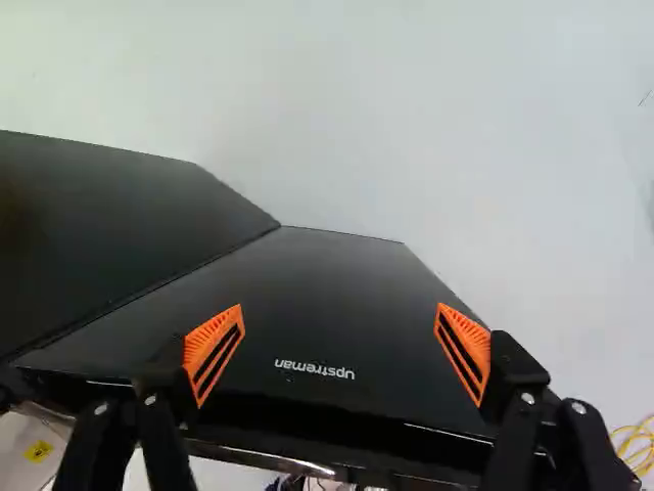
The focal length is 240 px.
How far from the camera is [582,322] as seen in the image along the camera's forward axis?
953 mm

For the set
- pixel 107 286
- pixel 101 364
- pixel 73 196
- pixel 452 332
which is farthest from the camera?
pixel 73 196

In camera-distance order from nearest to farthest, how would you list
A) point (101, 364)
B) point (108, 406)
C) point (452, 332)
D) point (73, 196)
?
point (108, 406) < point (452, 332) < point (101, 364) < point (73, 196)

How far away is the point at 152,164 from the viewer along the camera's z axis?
66.4 centimetres

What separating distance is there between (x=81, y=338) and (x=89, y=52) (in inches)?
47.24

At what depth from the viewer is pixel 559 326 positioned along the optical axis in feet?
3.15

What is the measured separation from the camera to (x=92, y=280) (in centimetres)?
27.9

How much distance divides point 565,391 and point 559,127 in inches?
41.99

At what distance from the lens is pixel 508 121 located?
0.81 m

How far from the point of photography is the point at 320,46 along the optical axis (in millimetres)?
774

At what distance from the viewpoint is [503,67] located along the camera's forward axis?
769 mm

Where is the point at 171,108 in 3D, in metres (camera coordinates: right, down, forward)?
(-0.586, -0.523, 0.857)

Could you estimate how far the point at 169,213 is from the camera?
0.50 metres

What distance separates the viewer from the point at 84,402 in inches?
7.15

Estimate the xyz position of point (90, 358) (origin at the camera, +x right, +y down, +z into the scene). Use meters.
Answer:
(-0.200, 0.083, 0.195)

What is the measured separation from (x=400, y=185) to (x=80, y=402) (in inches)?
34.91

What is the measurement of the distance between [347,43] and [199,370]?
982mm

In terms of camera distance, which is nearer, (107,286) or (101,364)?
(101,364)

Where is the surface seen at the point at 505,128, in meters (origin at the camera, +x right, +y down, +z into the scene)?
(0.569, -0.431, 0.813)

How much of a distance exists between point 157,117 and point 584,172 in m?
1.52

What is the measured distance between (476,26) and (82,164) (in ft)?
3.65

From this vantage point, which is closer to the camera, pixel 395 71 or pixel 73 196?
pixel 73 196
